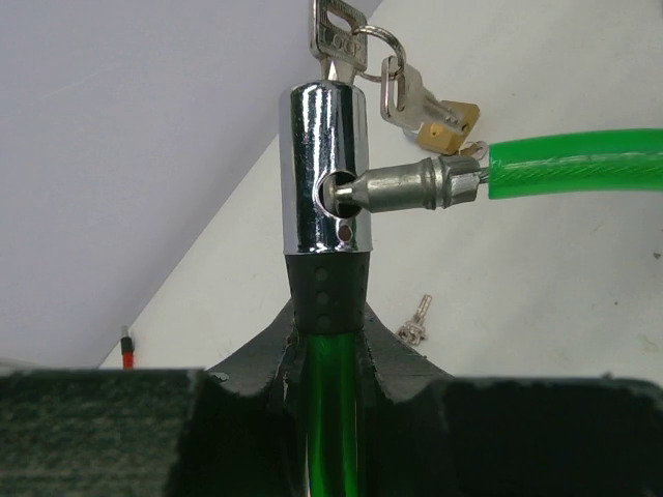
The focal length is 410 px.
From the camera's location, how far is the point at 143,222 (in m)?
0.608

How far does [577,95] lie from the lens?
30.5 cm

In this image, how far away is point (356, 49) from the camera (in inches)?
4.43

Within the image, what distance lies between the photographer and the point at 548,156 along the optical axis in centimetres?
9.4

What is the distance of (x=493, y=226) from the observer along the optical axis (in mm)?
308

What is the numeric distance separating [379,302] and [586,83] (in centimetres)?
23.4

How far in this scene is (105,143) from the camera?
529mm

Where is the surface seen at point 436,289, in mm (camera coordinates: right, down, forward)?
(82, 29, 318)

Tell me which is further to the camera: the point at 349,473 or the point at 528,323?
the point at 528,323

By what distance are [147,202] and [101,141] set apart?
0.104m

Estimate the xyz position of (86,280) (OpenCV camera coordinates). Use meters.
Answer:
(-0.378, 0.042, 0.620)

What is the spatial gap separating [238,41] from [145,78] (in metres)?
0.129

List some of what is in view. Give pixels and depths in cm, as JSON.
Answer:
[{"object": "silver key", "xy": [337, 35], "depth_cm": 10.8}, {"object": "chrome lock cylinder", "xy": [323, 166], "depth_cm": 10.0}]

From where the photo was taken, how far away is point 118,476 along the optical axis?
0.095 feet

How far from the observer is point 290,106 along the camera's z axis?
0.101 m

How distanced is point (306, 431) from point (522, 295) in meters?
0.218

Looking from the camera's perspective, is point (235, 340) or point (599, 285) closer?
point (599, 285)

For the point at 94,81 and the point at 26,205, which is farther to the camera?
the point at 26,205
